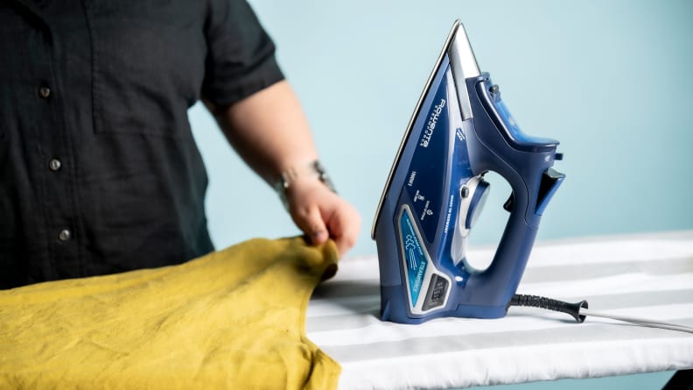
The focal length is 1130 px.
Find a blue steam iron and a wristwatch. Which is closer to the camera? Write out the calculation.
Blue steam iron: at (458, 196), depth ≈ 113.6 cm
Wristwatch: at (301, 173), depth ≈ 141.9 cm
Comparison: 113.6 < 141.9
Closer to the camera: blue steam iron
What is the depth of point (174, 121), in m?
1.400
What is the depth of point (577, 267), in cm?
129.5
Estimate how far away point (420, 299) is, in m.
1.148
